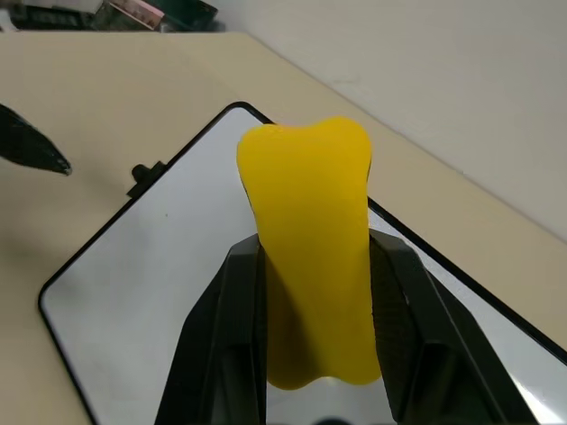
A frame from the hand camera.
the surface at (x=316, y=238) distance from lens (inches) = 3.5
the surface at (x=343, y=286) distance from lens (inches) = 3.5
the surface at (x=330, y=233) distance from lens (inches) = 3.5
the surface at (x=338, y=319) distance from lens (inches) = 3.5
